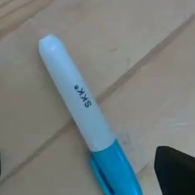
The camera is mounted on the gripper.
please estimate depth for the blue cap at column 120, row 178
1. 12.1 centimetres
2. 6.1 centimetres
1. 12.1 centimetres
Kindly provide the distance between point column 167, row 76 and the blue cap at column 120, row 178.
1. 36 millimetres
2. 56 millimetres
2. 56 millimetres
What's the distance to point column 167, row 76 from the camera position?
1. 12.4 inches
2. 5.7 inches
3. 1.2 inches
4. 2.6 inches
2. 5.7 inches
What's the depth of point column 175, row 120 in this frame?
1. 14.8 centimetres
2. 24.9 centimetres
1. 14.8 centimetres
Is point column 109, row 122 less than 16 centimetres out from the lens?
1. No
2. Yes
2. Yes
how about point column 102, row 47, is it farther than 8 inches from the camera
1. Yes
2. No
2. No
